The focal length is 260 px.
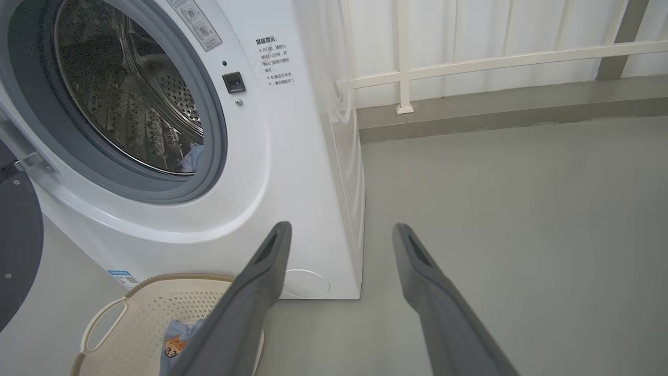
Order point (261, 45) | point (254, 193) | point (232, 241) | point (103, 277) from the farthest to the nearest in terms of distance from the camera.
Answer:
point (103, 277)
point (232, 241)
point (254, 193)
point (261, 45)

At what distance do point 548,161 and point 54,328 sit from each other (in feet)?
4.781

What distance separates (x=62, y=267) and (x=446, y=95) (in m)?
1.611

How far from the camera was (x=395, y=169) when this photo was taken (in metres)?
0.884

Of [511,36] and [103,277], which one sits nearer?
[103,277]

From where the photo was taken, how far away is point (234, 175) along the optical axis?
0.375 meters

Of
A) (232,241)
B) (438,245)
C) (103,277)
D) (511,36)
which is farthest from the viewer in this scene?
(511,36)

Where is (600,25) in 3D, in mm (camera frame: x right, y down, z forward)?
(961, -571, 861)

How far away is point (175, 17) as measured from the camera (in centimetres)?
25.8

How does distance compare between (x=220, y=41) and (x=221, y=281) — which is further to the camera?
(x=221, y=281)

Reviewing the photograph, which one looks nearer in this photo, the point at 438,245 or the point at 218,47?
the point at 218,47

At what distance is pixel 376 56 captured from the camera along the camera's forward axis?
1011mm

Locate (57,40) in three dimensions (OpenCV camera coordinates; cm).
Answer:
(-39.8, -20.8, 34.5)

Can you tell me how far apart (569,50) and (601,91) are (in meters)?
0.224

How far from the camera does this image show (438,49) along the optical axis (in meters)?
0.992

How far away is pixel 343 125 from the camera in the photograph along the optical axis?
0.426 m

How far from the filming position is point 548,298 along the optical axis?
45.3cm

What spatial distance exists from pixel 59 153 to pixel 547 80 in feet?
5.086

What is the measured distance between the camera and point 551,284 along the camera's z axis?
47.2 cm

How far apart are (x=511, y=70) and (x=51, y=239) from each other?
6.478 ft

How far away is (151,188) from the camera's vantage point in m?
0.424

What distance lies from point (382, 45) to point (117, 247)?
1026 mm

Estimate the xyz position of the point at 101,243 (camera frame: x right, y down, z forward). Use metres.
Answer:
(-0.460, 0.116, 0.494)
